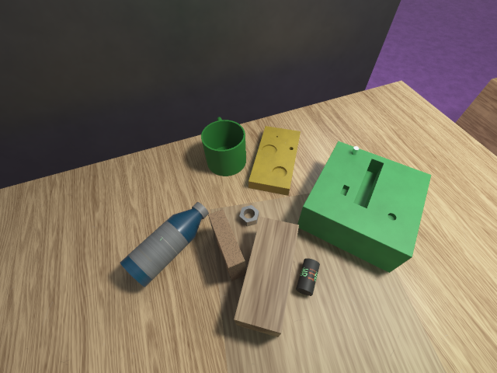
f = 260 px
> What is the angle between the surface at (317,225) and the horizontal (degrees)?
90
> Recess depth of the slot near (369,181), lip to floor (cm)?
3
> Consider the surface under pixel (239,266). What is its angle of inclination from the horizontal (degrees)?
89
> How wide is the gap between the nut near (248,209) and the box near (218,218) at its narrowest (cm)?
3
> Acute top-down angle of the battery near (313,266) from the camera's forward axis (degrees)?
23
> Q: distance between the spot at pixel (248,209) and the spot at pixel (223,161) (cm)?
11
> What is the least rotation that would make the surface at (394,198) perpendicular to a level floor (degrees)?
90
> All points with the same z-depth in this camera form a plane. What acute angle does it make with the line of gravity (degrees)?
55
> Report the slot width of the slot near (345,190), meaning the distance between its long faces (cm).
1
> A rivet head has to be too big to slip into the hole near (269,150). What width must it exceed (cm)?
3
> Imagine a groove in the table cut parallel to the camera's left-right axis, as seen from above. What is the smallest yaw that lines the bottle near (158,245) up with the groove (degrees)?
50
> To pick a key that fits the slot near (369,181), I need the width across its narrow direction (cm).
2
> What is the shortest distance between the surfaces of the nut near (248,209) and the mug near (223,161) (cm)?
9
